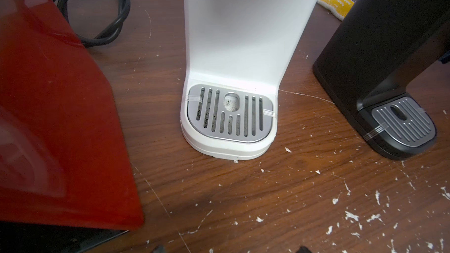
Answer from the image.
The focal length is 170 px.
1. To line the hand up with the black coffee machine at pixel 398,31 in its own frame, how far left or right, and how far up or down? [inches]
7.7 right, 4.5 up
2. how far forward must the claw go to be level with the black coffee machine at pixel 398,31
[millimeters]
167
